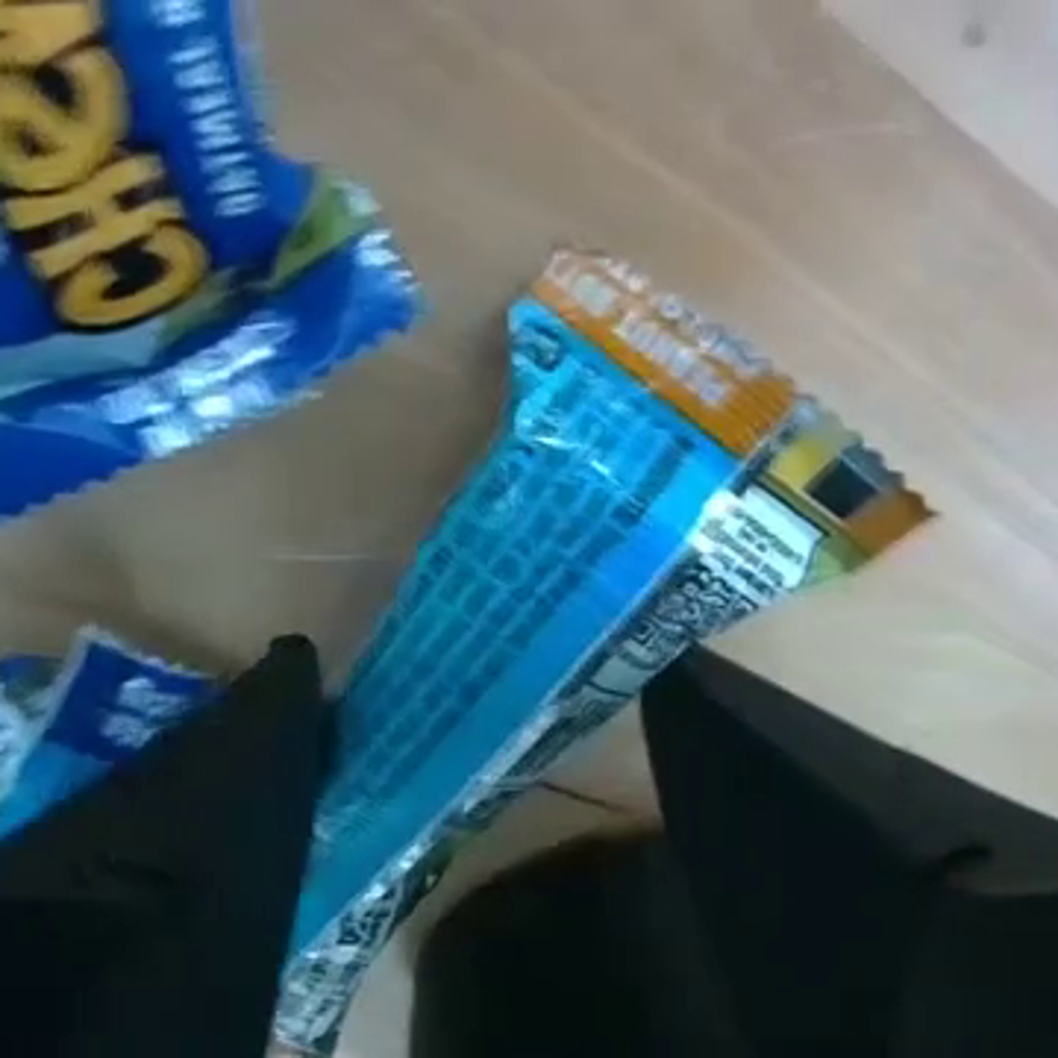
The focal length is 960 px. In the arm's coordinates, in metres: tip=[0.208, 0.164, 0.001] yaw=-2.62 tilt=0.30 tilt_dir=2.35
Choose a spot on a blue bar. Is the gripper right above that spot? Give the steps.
Blue bar: pixel (580, 592)
Spot straight below the gripper: (509, 692)
Offset right in the image ~ 0.004 m
Offset up in the image ~ 0.023 m
Image right, in the arm's axes = (cos(yaw), sin(yaw)) = (cos(-2.62), sin(-2.62)) = (-0.867, -0.498)
Image up, in the arm's axes = (-sin(yaw), cos(yaw)) = (0.498, -0.867)
Move = offset right * image right + offset up * image up = 0.004 * (-0.867, -0.498) + 0.023 * (0.498, -0.867) = (0.008, -0.022) m
Target = tip + move = (0.208, 0.164) + (0.008, -0.022) = (0.216, 0.142) m
Length of the move = sqrt(0.008**2 + (-0.022)**2) = 0.023 m
Lined up (within 0.02 m)? 0.023 >= 0.02, so no
